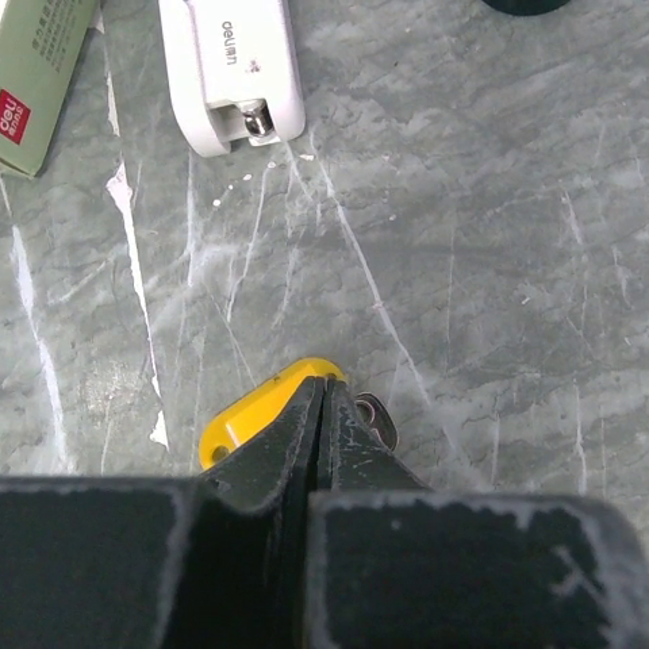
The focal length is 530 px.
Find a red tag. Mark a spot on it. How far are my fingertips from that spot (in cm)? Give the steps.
Where the fingertips would meet: at (353, 395), depth: about 14.9 cm
Red tag: at (8, 121), depth: about 16.5 cm
Ahead = object depth - fingertip depth = 16.5 - 14.9 = 1.6 cm
Right of the fingertips: about -10.8 cm
Down from the fingertips: about -8.4 cm
Distance = sqrt(ahead^2 + right^2 + down^2) = sqrt(1.6^2 + (-10.8)^2 + (-8.4)^2) = 13.8 cm
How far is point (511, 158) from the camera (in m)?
0.17
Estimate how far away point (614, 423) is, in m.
0.15
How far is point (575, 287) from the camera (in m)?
0.16
